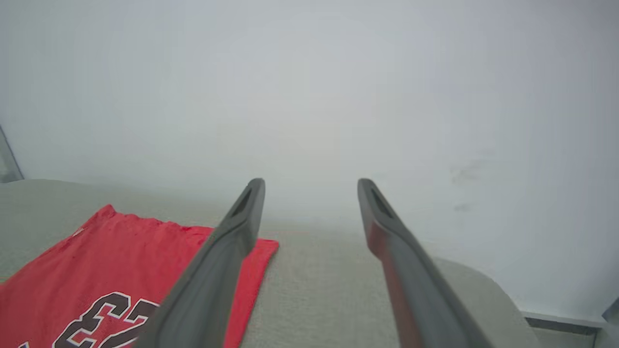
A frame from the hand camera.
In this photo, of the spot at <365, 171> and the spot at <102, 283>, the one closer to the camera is the spot at <102, 283>.
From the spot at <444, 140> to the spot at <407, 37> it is 22.4 centimeters.
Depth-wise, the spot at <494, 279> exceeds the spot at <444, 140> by 10.7 centimeters.
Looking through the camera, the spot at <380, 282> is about 34.7 centimeters away.
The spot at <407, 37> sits 44.9 centimeters from the camera.
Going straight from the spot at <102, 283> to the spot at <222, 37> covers 50.5 centimeters.
